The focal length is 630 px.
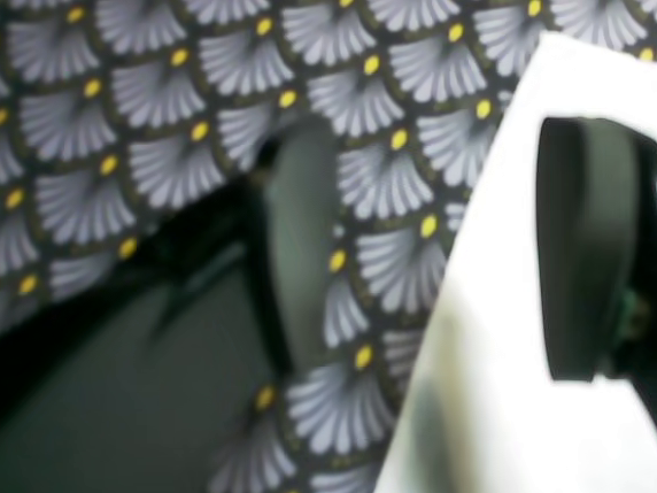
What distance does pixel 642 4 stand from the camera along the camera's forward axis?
18.6 cm

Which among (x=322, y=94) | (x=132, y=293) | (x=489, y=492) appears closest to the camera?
(x=132, y=293)

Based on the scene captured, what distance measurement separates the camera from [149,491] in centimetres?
7.7

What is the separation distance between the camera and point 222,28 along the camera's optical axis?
0.216 metres

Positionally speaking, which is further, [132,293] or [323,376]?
[323,376]

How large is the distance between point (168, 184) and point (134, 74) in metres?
0.042

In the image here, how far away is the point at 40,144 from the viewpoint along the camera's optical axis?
0.217 m

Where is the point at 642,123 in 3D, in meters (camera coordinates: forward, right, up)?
(0.176, 0.096, 0.037)

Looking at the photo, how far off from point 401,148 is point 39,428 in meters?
0.145

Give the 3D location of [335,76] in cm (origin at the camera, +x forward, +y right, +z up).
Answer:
(20.3, 0.3, 5.5)

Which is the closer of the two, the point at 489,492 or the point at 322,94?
the point at 489,492

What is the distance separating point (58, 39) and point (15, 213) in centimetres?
6.2

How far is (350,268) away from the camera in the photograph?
0.186 m

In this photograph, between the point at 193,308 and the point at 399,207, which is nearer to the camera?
the point at 193,308

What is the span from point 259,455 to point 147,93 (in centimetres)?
11.9

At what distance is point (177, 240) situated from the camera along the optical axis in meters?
0.085

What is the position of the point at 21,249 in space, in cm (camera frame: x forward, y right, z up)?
(20.9, -9.1, 0.0)

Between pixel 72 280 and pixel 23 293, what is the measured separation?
1.5 centimetres

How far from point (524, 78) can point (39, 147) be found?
0.157 meters

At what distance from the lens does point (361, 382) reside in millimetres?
177

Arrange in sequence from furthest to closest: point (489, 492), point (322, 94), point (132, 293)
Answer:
point (322, 94), point (489, 492), point (132, 293)

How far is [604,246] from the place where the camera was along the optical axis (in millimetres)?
79

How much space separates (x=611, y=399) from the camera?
161mm
